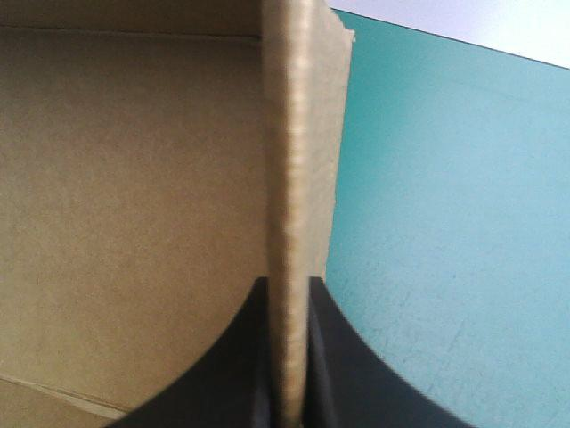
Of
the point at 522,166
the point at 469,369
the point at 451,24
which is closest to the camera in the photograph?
the point at 469,369

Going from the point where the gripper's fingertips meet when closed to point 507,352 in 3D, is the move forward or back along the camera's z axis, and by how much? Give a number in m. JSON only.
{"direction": "forward", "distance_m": 0.222}

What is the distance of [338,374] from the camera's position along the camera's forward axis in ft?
0.244

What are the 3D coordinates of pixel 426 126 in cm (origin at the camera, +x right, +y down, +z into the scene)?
(14.1, -6.6, 43.7)

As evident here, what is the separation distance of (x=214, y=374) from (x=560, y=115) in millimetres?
455

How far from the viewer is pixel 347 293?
1.245ft

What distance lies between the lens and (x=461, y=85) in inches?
17.79

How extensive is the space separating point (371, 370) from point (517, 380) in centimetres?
32.5

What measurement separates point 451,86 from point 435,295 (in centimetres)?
21.6

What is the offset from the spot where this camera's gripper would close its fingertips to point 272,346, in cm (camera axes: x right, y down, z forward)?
(-0.4, -0.2, -3.5)

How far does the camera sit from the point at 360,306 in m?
0.374

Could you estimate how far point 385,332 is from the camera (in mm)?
363

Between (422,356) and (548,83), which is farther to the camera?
(548,83)

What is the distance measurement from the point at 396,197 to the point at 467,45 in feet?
0.636

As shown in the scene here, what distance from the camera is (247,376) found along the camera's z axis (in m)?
0.073

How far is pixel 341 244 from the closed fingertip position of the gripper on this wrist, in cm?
28.1

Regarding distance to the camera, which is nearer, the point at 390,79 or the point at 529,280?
the point at 529,280

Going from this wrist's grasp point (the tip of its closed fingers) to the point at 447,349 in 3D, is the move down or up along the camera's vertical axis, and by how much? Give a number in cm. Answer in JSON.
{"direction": "down", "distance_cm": 9.1}

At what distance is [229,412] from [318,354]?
2.5 centimetres

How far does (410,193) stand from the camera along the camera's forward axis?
0.410 m

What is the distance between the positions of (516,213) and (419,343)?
0.472 ft

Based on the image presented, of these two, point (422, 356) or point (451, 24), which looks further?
point (451, 24)

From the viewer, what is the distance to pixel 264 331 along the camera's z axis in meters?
0.089

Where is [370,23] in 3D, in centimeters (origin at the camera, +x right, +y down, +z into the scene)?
(9.8, -19.3, 50.3)

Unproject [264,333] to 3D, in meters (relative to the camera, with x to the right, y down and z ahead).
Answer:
(-0.004, 0.028, 0.088)

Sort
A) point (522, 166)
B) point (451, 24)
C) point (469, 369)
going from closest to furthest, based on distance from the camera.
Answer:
point (469, 369)
point (522, 166)
point (451, 24)

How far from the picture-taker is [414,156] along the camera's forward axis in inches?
16.75
